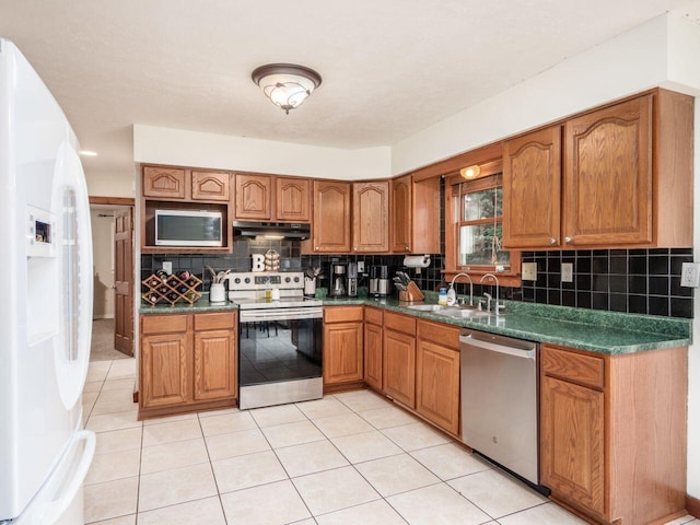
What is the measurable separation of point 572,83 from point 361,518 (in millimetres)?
2580

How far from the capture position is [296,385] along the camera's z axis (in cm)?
381

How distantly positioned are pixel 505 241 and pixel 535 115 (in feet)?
2.63

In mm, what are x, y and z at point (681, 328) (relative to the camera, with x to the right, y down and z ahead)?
(1669, 333, 2162)

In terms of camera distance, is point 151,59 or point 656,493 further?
point 151,59

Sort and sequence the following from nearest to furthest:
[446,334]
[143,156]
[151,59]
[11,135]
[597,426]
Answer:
1. [11,135]
2. [597,426]
3. [151,59]
4. [446,334]
5. [143,156]

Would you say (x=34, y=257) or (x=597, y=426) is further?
(x=597, y=426)

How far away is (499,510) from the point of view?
219cm

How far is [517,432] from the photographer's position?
7.80 ft

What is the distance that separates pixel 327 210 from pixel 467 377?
2217mm

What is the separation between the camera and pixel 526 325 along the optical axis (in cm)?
256

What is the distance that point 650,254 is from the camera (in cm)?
232

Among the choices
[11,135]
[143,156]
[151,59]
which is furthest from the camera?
[143,156]

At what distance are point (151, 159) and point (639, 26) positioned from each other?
3455 mm

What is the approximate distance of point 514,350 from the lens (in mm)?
2359

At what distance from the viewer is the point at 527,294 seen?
3.07 m

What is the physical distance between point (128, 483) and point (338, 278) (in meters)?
2.57

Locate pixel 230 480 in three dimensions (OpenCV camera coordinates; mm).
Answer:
(-692, 1261, 2486)

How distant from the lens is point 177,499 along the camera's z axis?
230 cm

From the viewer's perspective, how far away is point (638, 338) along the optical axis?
2139 mm

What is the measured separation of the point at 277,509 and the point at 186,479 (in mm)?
650

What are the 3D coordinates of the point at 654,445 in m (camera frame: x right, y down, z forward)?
(1.46, 0.88, 2.07)
